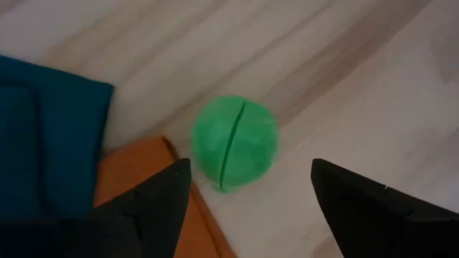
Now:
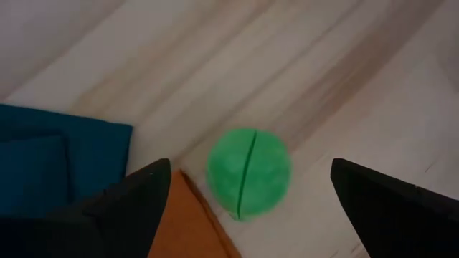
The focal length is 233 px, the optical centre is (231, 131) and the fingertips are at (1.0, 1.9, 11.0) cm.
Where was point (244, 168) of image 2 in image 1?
[231, 137]
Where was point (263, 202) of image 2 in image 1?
[247, 174]
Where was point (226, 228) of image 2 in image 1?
[207, 199]
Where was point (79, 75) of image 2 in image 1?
[55, 22]
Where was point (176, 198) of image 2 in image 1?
[155, 162]
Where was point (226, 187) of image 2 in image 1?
[210, 156]
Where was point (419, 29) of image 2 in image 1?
[418, 15]
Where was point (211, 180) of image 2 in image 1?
[196, 148]
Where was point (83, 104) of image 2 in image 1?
[58, 55]
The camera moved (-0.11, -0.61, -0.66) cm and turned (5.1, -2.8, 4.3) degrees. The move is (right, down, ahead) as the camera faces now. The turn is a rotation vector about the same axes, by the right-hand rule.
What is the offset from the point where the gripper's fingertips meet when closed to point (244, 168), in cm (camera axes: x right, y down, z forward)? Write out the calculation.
In image 1: (231, 137)
Lens distortion: small
With the camera's turn undone = (231, 137) rotated by (-5.1, 2.8, -4.3) degrees = (244, 157)
Parallax in y = 157 - 168 = -11 px
Pixels from centre = 157 - 131 = 26 px
Depth = (focal length × move down - pixels from centre × move ahead) / parallax = (233 × (-0.61) - 26 × (-0.66)) / (-11) = (-142.13 - (-17.16)) / (-11) = -124.97 / (-11) = 11.4 cm
Right of the camera = (x - centre x) × depth / focal length = (244 - 231) × 11.4 / 233 = 0.6 cm
Down from the camera = (y - centre y) × depth / focal length = (168 - 131) × 11.4 / 233 = 1.8 cm
From the fingertips = (right, down, depth) - fingertips = (0.6, 1.8, 11.4) - (1.0, 1.9, 11.0) = (-0.4, -0.1, 0.4) cm
Is that point where the fingertips would close? yes
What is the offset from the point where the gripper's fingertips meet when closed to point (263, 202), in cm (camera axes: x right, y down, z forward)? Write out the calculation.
In image 1: (247, 174)
Lens distortion: small
With the camera's turn undone = (247, 174) rotated by (-5.1, 2.8, -4.3) degrees = (263, 194)
Parallax in y = 194 - 202 = -8 px, too small to triangulate
Estimated depth ≈ 12.0 cm
Right of the camera = (x - centre x) × depth / focal length = (263 - 231) × 12.0 / 233 = 1.6 cm
Down from the camera = (y - centre y) × depth / focal length = (202 - 131) × 12.0 / 233 = 3.7 cm
From the fingertips = (right, down, depth) - fingertips = (1.6, 3.7, 12.0) - (1.0, 1.9, 11.0) = (0.6, 1.8, 1.0) cm
Is that point where the fingertips would close? no
